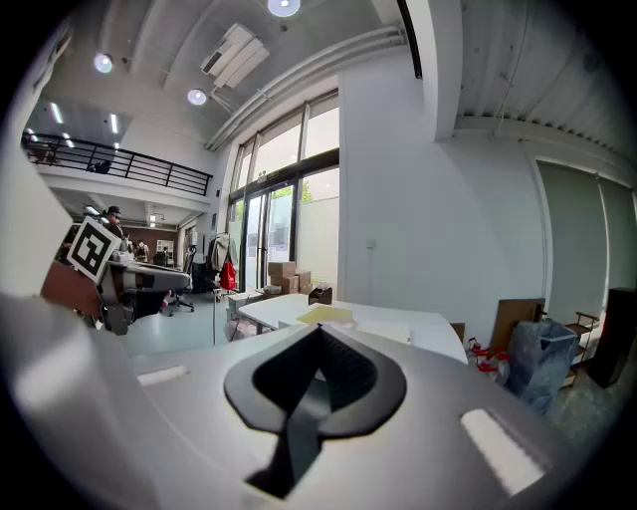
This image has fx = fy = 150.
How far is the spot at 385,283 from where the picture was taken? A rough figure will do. It's 145cm away.
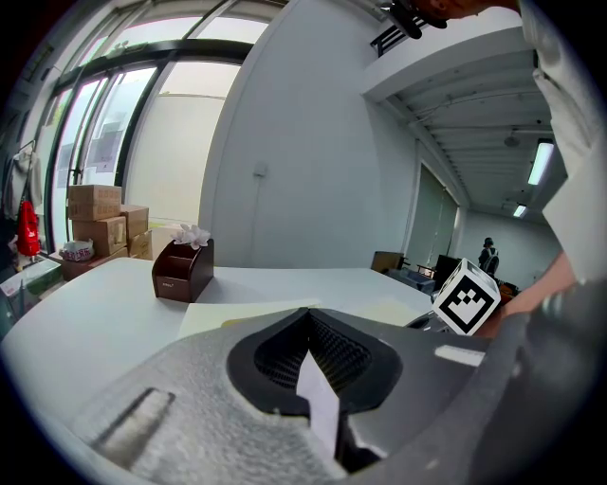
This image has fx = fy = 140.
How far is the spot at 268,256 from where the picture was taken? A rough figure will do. It's 108cm away.
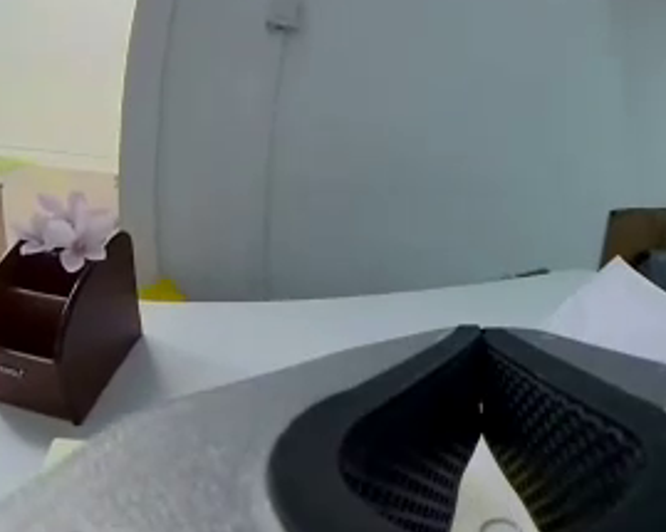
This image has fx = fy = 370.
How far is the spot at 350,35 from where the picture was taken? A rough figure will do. It's 88cm away.
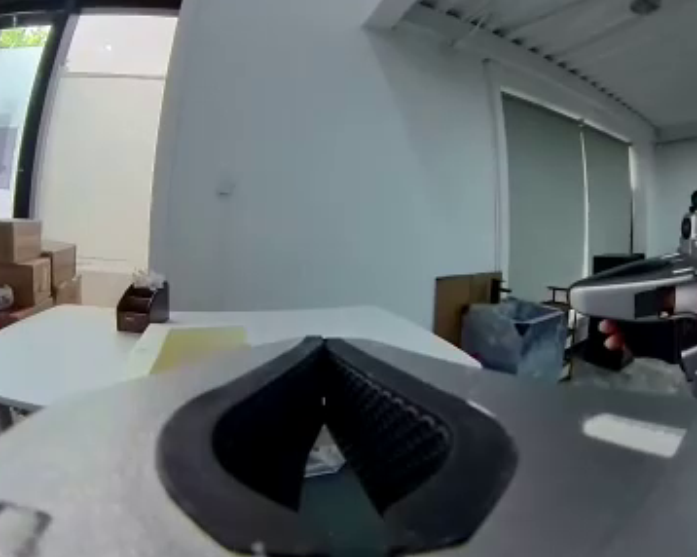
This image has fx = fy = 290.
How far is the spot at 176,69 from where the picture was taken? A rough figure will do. It's 112cm away.
